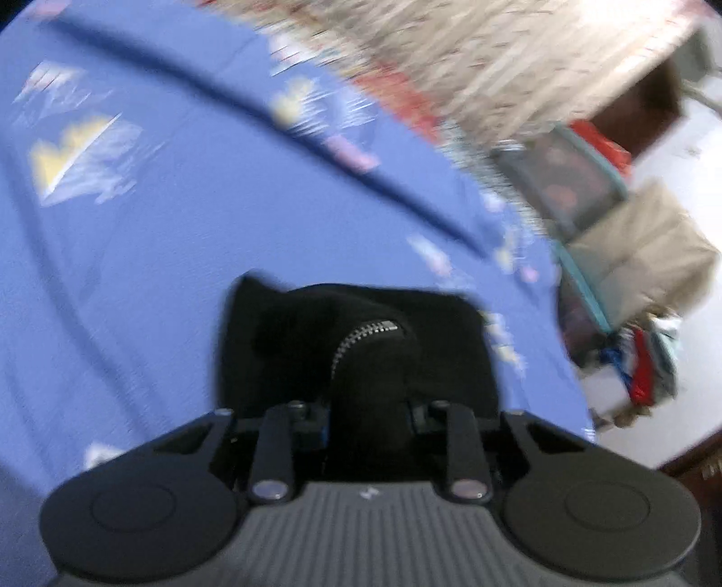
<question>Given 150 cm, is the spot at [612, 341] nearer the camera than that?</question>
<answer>Yes.</answer>
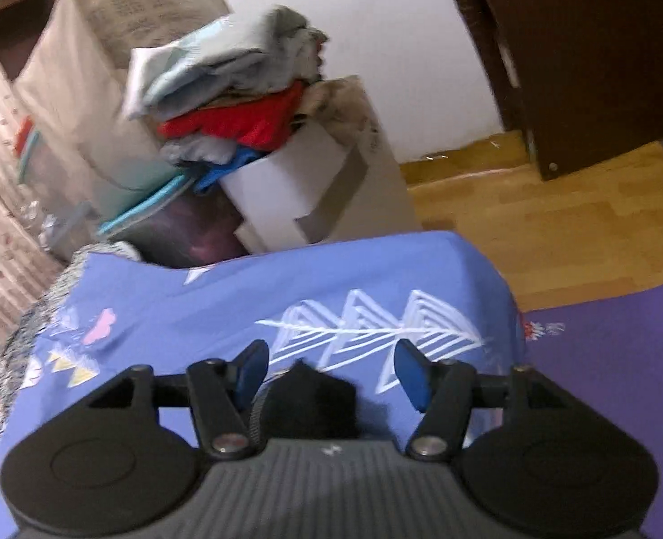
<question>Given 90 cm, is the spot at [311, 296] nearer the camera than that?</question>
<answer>Yes.</answer>
